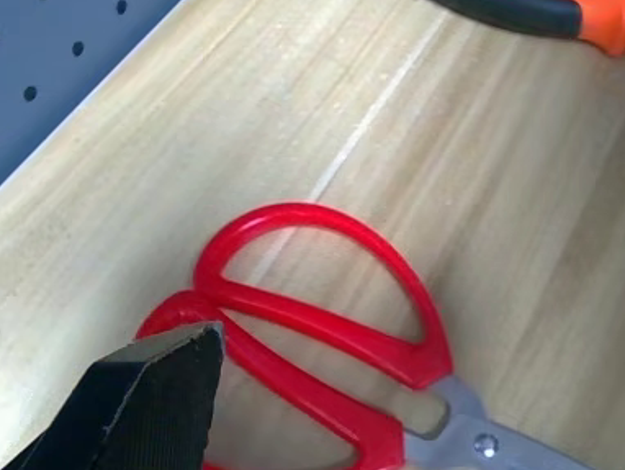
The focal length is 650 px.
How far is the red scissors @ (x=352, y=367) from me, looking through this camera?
7.2 in
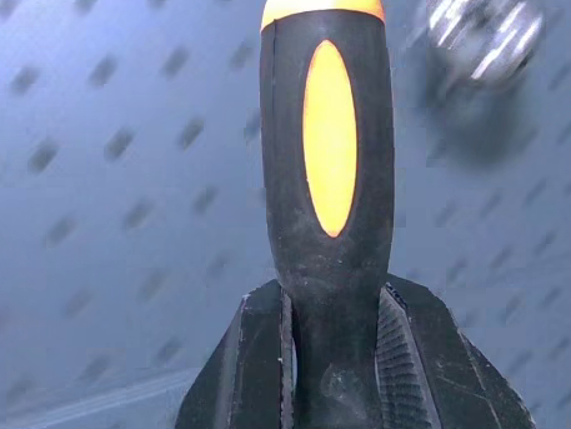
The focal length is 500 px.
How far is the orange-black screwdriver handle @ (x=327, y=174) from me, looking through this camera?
3.4 in
